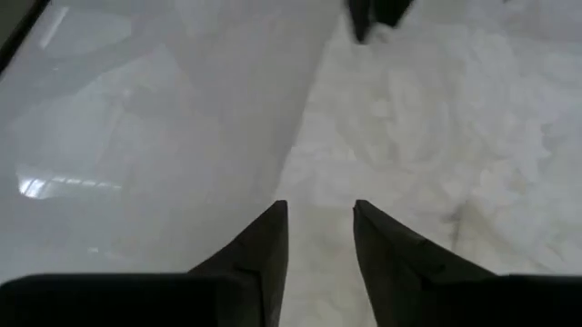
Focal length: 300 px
depth of the spot at <369, 231>: 8.7 cm
Euclidean distance the spot at <400, 180> to the spot at <266, 22>: 17.7 cm
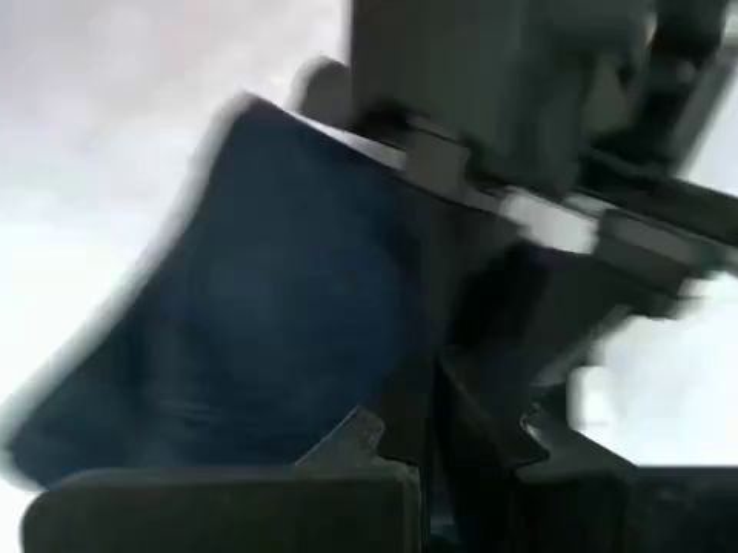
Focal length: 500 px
depth of the spot at <205, 374>: 18.4 cm
Euclidean distance the spot at <236, 99> to the spot at <74, 111>: 6.8 cm
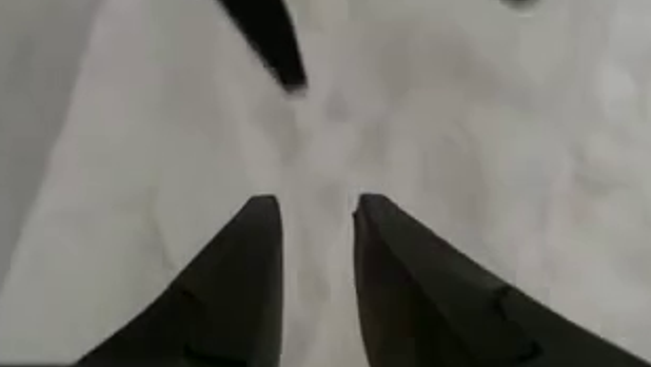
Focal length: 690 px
depth of the spot at <340, 355>: 16.8 cm
Euclidean distance the spot at <371, 226> to the spot at <97, 11>: 12.8 cm
